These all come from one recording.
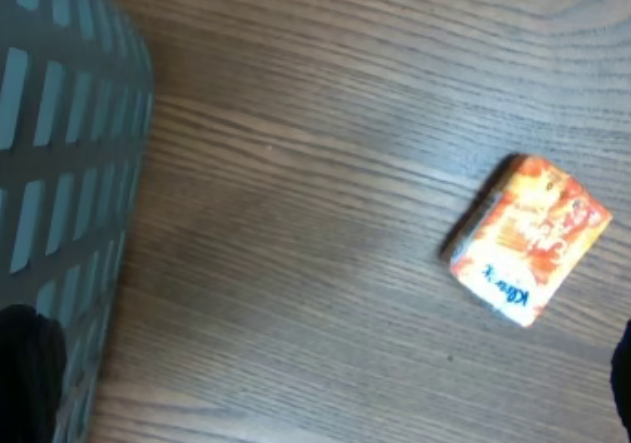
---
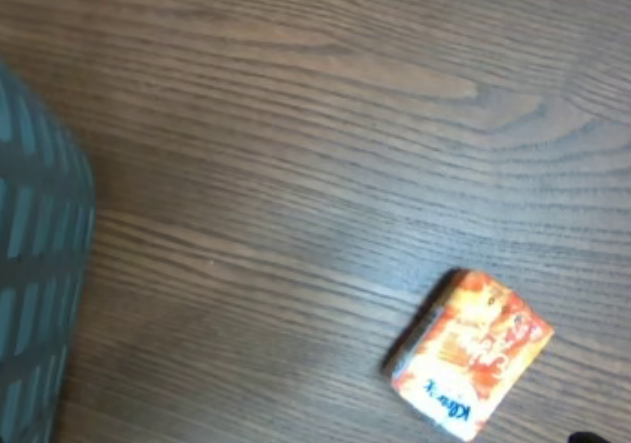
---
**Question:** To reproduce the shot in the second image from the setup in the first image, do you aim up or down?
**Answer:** up

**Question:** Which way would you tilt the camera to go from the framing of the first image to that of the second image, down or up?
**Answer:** up

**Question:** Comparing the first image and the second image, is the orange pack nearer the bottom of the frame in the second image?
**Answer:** yes

